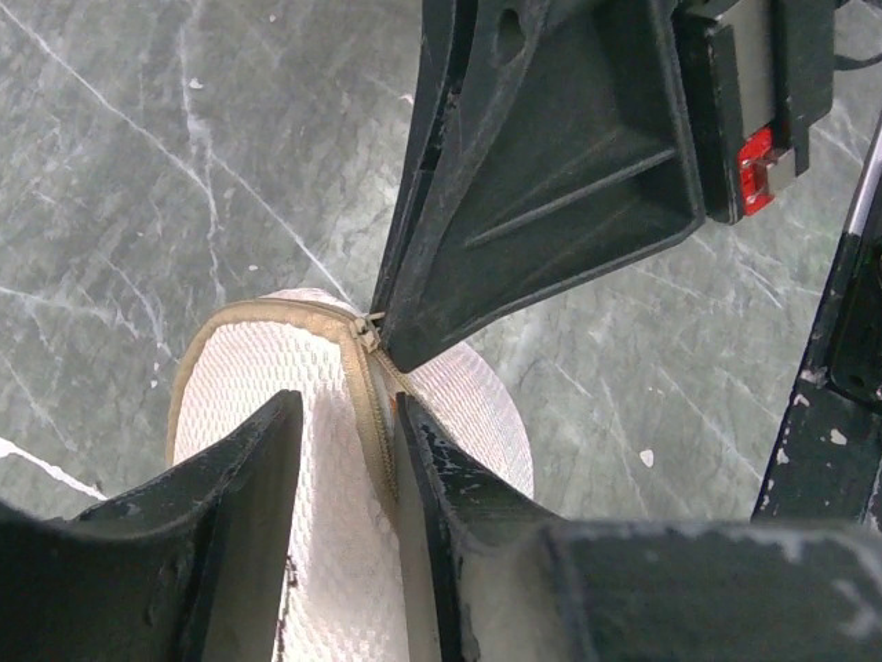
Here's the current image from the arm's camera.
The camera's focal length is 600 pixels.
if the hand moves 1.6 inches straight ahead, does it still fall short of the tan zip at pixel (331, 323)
no
